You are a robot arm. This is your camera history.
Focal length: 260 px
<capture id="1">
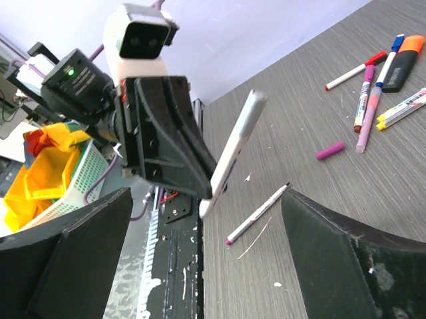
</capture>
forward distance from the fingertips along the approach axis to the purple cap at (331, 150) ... 17.5 cm
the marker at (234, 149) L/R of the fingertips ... Right
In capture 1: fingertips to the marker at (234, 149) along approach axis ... 4.3 cm
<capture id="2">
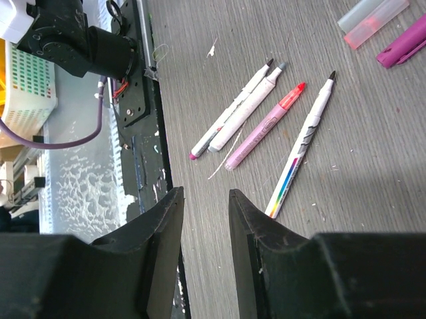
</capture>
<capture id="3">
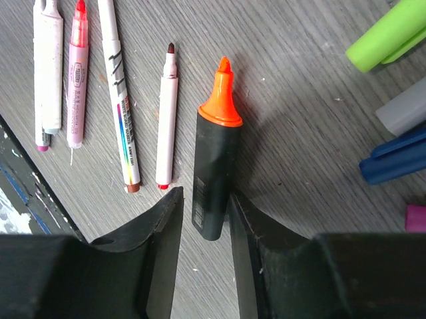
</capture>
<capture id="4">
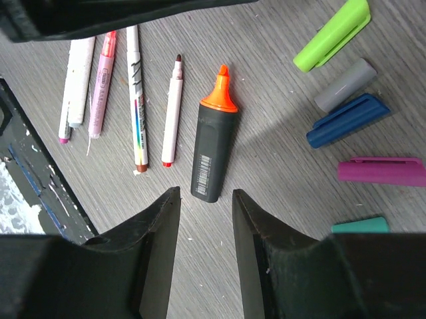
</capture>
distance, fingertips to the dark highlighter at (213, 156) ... 4.0 cm
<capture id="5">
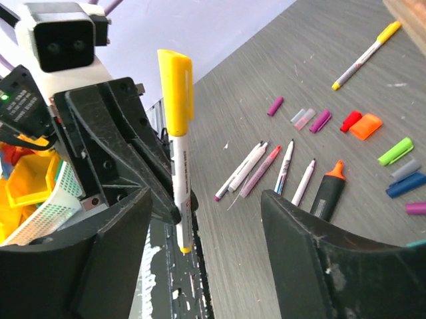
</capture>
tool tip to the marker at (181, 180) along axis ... 0.9 cm
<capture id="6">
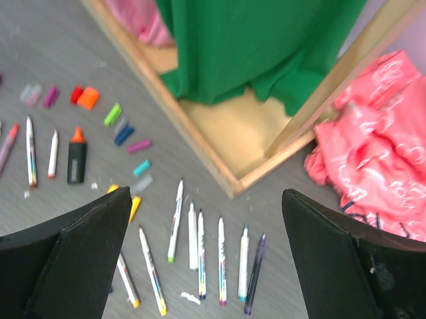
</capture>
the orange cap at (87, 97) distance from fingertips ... 40.5 cm
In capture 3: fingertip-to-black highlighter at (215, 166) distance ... 2.7 cm
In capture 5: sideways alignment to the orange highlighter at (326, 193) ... 15.1 cm right
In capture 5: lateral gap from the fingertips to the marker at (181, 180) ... 1.4 cm left
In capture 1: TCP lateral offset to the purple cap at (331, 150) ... 18.0 cm right
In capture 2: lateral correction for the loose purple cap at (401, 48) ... Right
